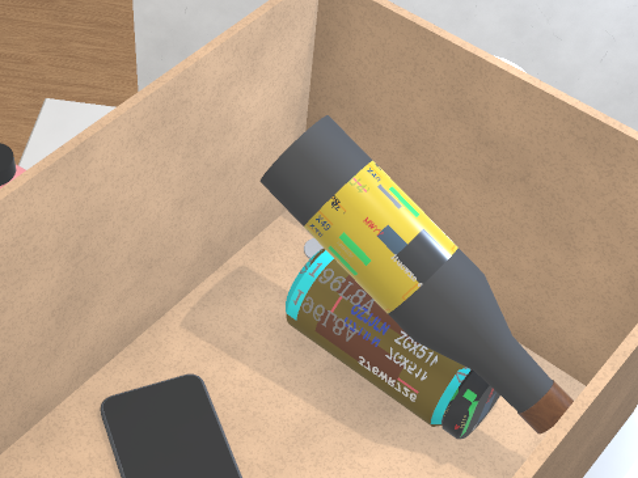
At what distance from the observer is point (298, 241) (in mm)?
845

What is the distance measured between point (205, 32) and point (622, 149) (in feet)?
2.512

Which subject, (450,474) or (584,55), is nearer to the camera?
(450,474)

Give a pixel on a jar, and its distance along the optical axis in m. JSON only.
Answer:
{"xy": [384, 349], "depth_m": 0.716}

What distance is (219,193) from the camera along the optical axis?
757 mm

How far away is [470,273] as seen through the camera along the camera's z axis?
66.9 centimetres

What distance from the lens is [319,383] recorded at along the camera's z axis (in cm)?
76.2

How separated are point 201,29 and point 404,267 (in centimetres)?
72.8

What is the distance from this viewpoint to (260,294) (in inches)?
31.83

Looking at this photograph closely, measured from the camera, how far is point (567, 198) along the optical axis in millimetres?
687

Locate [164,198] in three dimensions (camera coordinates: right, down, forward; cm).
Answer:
(-10.0, -2.6, 69.9)

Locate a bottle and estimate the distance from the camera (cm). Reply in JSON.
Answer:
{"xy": [408, 265], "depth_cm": 65.9}

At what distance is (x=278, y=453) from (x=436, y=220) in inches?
7.80

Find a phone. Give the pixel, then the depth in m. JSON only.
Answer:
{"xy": [185, 468], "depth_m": 0.701}

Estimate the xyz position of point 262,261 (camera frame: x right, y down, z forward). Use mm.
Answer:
(-43, 17, 829)

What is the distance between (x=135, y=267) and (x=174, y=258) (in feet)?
0.145

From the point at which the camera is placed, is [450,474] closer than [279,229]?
Yes

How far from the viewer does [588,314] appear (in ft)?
2.414

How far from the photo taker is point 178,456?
0.706 metres
